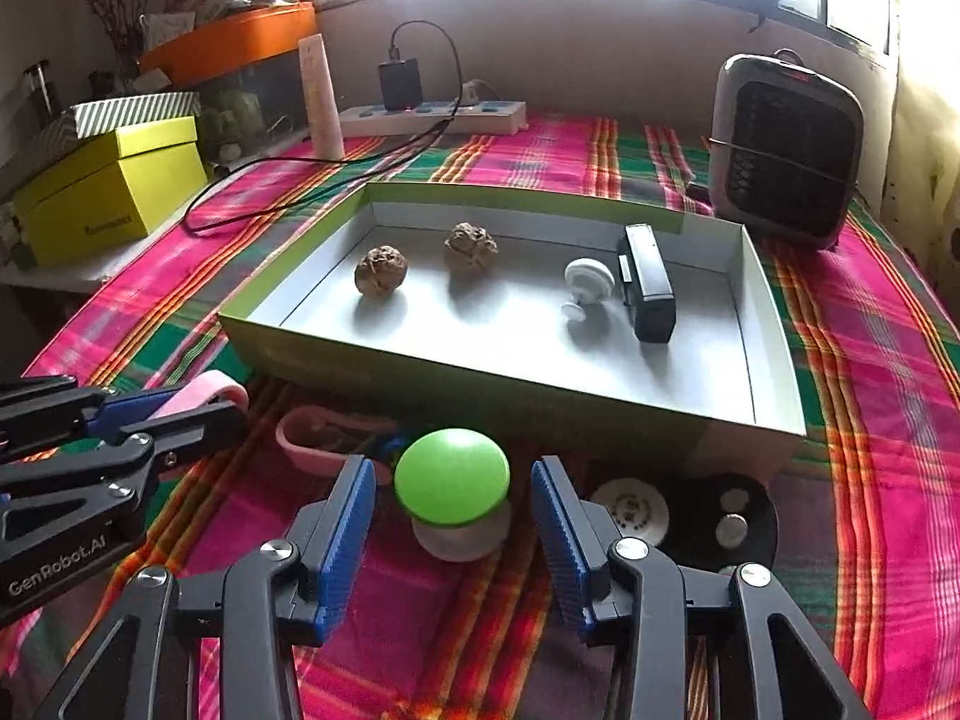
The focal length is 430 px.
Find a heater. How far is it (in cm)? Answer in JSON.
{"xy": [786, 154], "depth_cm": 19.8}
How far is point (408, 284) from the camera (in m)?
0.234
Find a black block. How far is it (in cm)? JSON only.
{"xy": [649, 281], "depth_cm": 17.7}
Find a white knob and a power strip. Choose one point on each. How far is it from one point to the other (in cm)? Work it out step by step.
White knob: pixel (589, 281), depth ≈ 19.3 cm
Power strip: pixel (438, 116), depth ≈ 43.8 cm
Difference across the image ≈ 25.2 cm
Depth difference = 43.8 - 19.3 = 24.5 cm
Total distance = √(difference across the image² + depth difference²) = √(25.2² + 24.5²) = 35.1 cm
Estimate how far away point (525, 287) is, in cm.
22.1
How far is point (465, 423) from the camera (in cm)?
15.9
